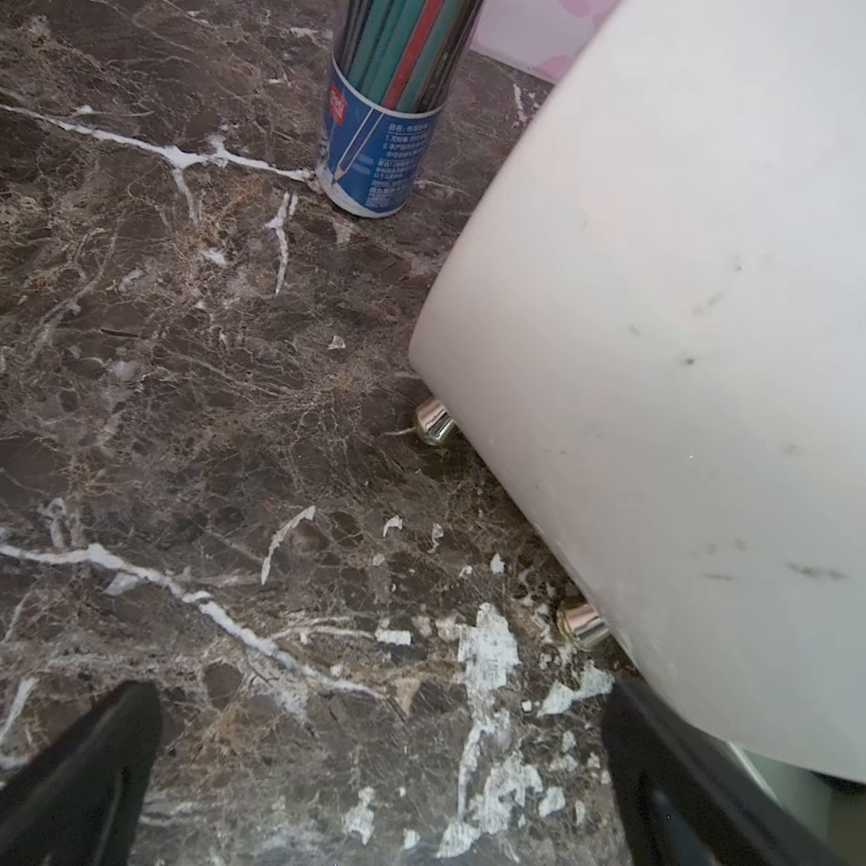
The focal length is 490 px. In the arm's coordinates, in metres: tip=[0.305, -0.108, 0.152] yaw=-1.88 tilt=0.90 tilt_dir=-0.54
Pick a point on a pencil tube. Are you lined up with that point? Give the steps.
Pencil tube: pixel (374, 141)
Going straight down, the gripper lands at: (294, 675)
Offset right in the picture ≈ 0.018 m
Offset up in the picture ≈ 0.248 m
Picture right, in the arm's axes = (cos(yaw), sin(yaw)) = (cos(-1.88), sin(-1.88)) = (-0.304, -0.953)
Picture up, in the arm's axes = (-sin(yaw), cos(yaw)) = (0.953, -0.304)
Move = offset right * picture right + offset up * picture up = 0.018 * (-0.304, -0.953) + 0.248 * (0.953, -0.304) = (0.231, -0.093) m
New position = tip + move = (0.305, -0.108) + (0.231, -0.093) = (0.536, -0.201) m
Length of the move = sqrt(0.231^2 + (-0.093)^2) = 0.249 m
Lined up (within 0.02 m)? 0.249 >= 0.02, so no
